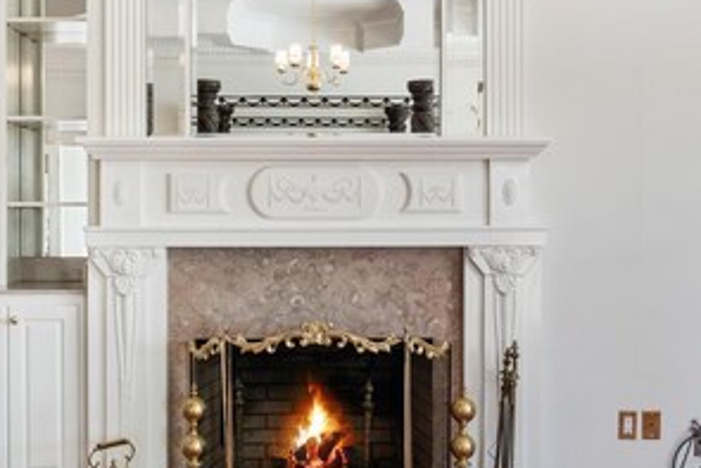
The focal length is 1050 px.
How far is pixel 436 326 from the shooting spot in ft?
12.5

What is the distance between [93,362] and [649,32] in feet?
7.63

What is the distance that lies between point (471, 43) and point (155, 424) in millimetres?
1759

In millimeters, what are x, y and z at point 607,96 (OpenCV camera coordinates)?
(931, -501, 3788)

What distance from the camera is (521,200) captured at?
3.73 metres

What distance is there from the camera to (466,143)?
3.65m

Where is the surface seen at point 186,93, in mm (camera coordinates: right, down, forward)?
(-586, -502, 3730)

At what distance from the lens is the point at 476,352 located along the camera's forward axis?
380cm

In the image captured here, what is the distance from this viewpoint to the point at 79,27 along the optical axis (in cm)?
401

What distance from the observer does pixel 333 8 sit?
3711 millimetres

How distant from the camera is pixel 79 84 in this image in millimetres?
4101

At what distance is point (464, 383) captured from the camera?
3.81 meters

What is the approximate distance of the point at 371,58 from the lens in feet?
12.2

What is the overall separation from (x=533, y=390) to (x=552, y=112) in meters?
1.00

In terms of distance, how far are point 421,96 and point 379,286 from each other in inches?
27.4

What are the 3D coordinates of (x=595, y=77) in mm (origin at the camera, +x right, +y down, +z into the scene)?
(888, -569, 3779)

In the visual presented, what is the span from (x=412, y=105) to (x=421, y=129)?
0.30ft

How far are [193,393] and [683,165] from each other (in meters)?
1.93
